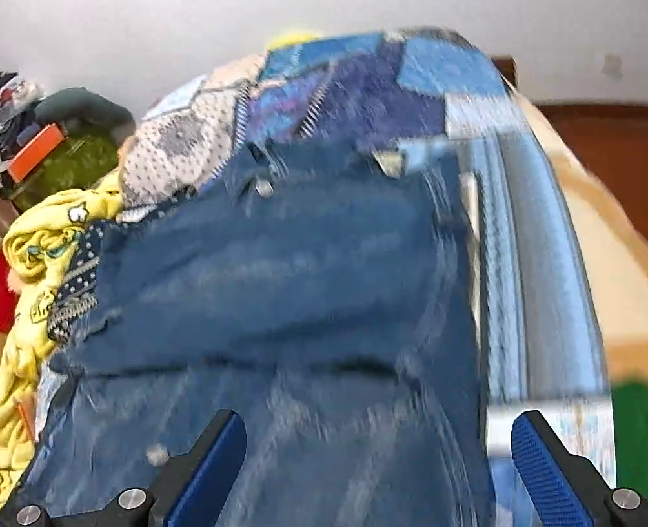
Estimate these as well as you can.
Q: Find the depth of point (559, 163). (in m) Format: JSON
A: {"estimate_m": 0.382}
Q: How far is the jacket at pixel (292, 301) from me, looking through this camera in m? Format: JSON
A: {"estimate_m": 0.335}
Q: When you look at this picture and think about how far things are from the camera, which would you say is nearer, point (86, 162) or the bed at pixel (582, 289)? Format: JSON
A: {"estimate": "bed at pixel (582, 289)"}
Q: How far is it from the jacket at pixel (292, 301) over to point (86, 162) in m? Format: JSON
A: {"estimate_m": 1.690}
Q: Between point (577, 144) and point (308, 444), which is further from where the shot was taken? Format: JSON
A: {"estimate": "point (577, 144)"}
Q: Camera distance of point (642, 166) in m? Format: JSON
A: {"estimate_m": 1.105}
Q: Kindly provide the distance between the bed at pixel (582, 289) and point (308, 444). (in m) Format: JSON
A: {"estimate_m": 0.229}
